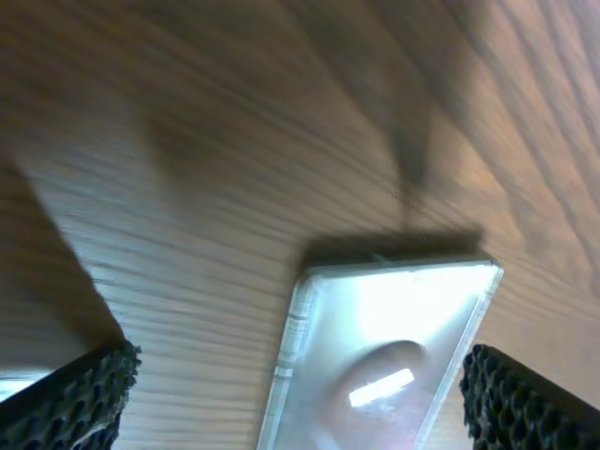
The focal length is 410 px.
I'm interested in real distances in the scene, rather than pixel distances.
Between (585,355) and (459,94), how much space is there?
244 mm

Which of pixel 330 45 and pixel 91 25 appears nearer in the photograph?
pixel 91 25

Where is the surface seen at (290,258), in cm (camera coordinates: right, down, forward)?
(-0.3, 0.9, 10.8)

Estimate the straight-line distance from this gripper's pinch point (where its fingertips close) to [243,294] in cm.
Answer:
2.3

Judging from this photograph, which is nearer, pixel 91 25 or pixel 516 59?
pixel 91 25

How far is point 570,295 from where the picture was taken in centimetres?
21.0

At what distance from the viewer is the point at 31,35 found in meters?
0.062

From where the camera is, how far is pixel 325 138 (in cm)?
9.7

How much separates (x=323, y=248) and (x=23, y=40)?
3.07 inches

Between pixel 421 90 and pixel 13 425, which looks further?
pixel 421 90

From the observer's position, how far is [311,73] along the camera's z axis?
0.289 feet

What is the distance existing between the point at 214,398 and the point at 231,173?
6.8cm

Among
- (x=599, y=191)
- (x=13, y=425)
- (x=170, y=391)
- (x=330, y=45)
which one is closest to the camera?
(x=13, y=425)

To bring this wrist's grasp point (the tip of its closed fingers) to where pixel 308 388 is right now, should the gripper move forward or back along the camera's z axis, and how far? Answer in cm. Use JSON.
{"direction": "forward", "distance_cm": 3.0}

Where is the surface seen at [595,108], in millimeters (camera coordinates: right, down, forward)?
(108, -43, 147)

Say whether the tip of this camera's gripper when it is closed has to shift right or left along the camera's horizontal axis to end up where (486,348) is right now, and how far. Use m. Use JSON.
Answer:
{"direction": "right", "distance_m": 0.044}

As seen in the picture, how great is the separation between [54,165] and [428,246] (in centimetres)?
10.8

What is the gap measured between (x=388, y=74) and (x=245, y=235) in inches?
2.03

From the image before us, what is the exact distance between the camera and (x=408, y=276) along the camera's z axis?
0.124m

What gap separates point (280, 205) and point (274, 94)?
0.086ft

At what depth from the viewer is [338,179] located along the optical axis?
0.104 m

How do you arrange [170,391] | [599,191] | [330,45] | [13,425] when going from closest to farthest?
[13,425] < [330,45] < [170,391] < [599,191]

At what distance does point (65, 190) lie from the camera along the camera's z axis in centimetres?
7.4

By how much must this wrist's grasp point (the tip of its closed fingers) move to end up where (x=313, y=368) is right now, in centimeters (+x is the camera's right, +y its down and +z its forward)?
(0.6, 0.9, 2.6)

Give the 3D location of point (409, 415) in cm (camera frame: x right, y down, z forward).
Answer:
(4.5, 7.9, 16.7)

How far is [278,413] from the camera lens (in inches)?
4.98

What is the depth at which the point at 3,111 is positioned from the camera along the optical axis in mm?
65
